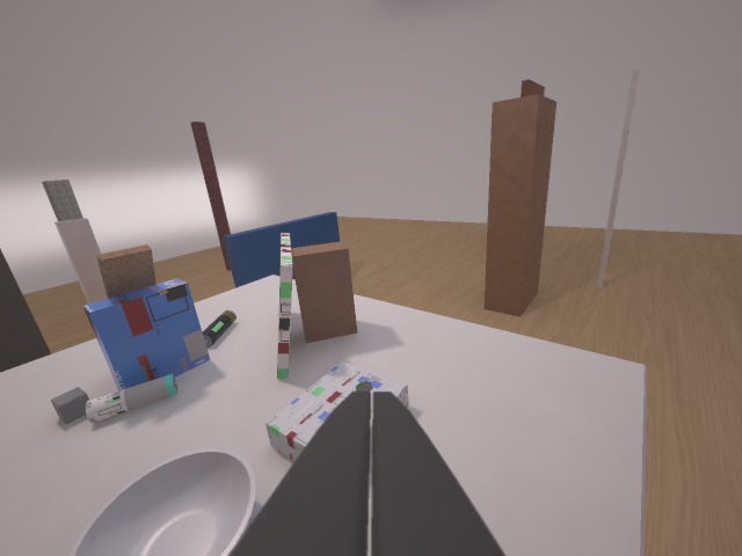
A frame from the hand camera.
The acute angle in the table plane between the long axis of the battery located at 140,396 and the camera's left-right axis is 30 degrees.
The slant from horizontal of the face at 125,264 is 61 degrees.
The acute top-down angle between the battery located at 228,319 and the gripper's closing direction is 89 degrees.
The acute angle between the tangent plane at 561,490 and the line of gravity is 90 degrees.
